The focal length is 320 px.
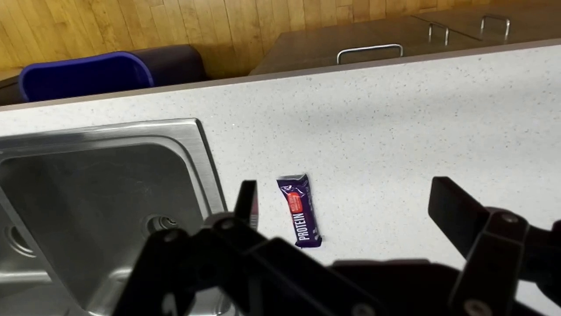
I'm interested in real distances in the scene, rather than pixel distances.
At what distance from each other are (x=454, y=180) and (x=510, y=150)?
0.270 ft

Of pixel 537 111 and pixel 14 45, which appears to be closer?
pixel 537 111

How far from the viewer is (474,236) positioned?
0.122 meters

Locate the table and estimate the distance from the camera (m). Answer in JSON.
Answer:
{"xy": [394, 127], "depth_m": 0.450}

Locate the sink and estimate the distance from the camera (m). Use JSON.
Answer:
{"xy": [184, 128], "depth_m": 0.478}

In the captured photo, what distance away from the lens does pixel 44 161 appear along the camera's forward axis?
0.661m

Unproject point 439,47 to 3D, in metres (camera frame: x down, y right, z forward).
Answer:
(-0.210, 0.307, 0.629)

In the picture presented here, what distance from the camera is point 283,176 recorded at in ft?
1.655

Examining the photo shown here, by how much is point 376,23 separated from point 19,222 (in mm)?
1057

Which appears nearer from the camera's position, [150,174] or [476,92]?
[476,92]

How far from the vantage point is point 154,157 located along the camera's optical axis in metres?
0.662

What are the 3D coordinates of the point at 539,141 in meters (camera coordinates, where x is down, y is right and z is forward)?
(-0.017, 0.353, 0.441)

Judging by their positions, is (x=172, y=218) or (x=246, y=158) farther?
(x=172, y=218)

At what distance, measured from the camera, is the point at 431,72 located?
1.346 feet

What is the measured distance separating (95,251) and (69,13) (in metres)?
0.987

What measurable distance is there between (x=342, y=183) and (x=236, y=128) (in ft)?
0.602

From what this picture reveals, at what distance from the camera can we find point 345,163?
48.4 cm

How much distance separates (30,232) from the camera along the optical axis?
623mm

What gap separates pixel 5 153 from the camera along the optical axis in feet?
1.751
